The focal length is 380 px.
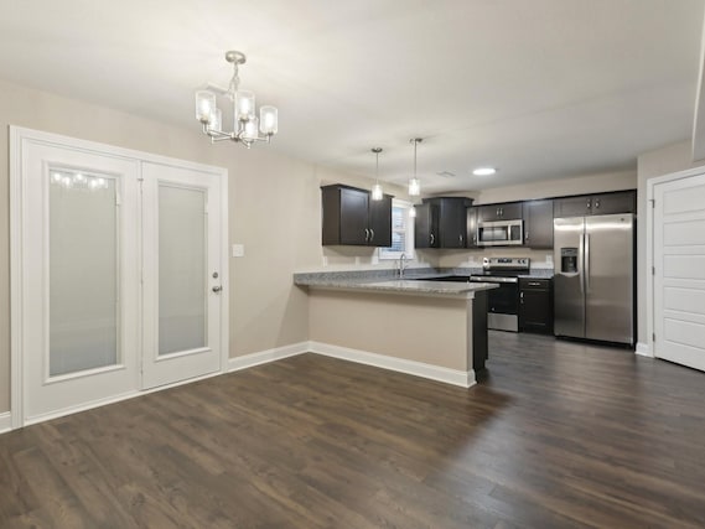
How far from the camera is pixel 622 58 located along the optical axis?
2410 millimetres

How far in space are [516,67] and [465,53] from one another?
1.37ft

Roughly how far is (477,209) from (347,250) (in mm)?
2801

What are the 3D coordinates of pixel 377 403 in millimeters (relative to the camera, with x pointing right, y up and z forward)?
(202, -1153, 3166)

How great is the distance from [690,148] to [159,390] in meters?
5.95

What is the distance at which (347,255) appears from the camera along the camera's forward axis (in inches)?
218

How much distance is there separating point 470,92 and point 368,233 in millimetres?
2683

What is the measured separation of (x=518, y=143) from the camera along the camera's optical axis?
415cm

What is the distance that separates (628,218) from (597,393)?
2.78 m

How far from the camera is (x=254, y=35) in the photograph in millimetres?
2144

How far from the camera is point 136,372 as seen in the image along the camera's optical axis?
132 inches

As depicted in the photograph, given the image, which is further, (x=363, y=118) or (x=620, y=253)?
(x=620, y=253)

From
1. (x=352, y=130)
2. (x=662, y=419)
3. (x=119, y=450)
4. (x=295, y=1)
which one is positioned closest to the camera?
(x=295, y=1)

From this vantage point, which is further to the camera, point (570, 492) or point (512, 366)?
point (512, 366)

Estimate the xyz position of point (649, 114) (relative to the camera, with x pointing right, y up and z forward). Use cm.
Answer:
(259, 131, 336)

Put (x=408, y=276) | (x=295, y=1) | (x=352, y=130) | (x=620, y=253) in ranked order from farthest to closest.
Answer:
(x=408, y=276) → (x=620, y=253) → (x=352, y=130) → (x=295, y=1)

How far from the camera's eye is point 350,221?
16.7ft

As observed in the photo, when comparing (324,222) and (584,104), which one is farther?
(324,222)

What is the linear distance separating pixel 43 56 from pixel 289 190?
2.64 metres

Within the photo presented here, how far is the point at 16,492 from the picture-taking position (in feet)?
6.45

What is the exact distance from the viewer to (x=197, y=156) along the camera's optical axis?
3759 mm

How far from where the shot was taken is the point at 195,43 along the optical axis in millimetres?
2210

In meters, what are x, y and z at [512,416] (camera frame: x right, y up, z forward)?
(1.20, -1.15, 2.89)
